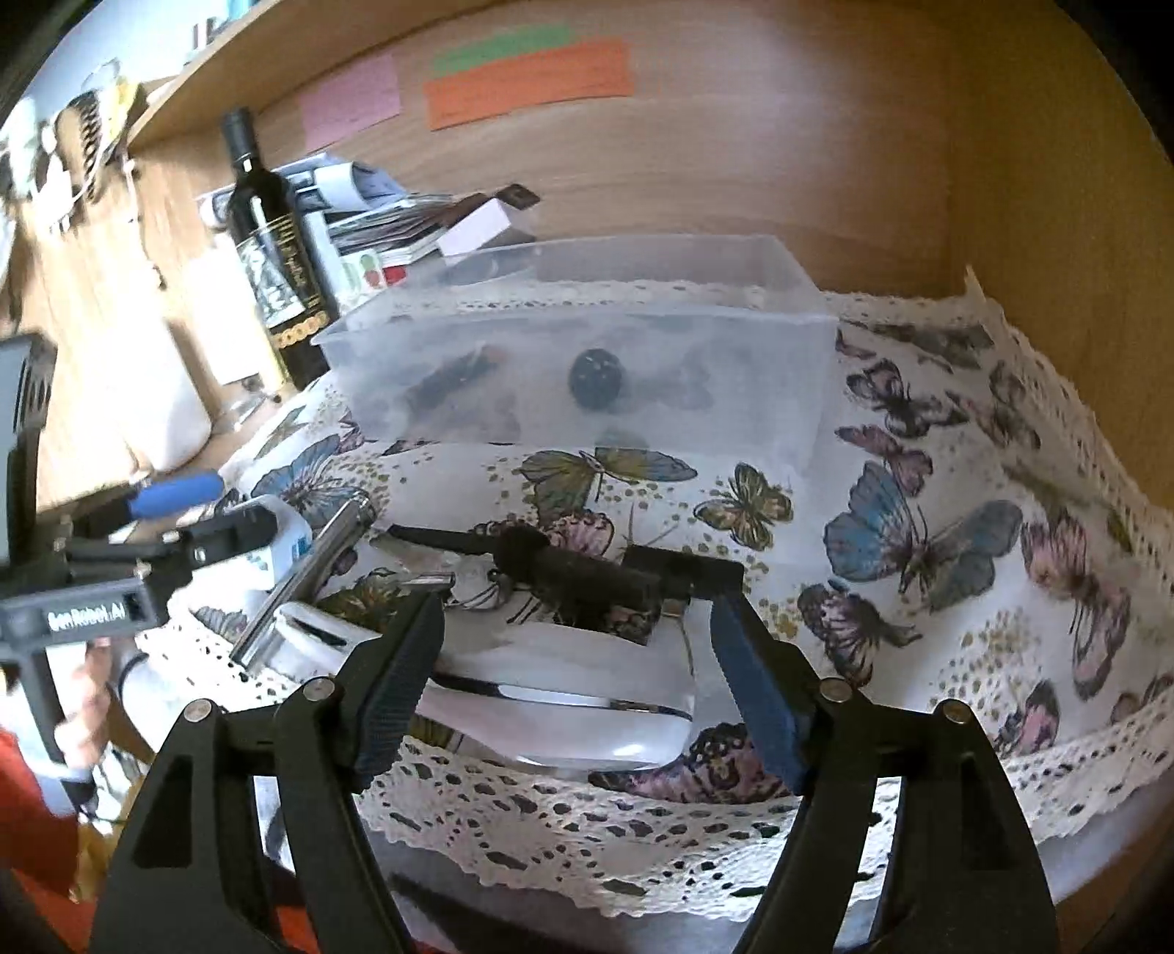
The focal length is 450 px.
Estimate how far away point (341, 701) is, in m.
0.066
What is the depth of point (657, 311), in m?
0.160
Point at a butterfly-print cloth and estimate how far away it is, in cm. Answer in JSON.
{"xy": [943, 551], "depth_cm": 13.4}
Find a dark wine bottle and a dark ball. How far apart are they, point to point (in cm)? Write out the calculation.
Dark wine bottle: pixel (263, 223), depth: about 25.7 cm
Dark ball: pixel (596, 372), depth: about 18.7 cm
Difference in the image plane: about 31.5 cm
Depth difference = 25.7 - 18.7 = 7.0 cm
Distance = sqrt(difference in the image plane^2 + depth difference^2) = sqrt(31.5^2 + 7.0^2) = 32.3 cm
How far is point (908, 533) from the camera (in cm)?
14.9
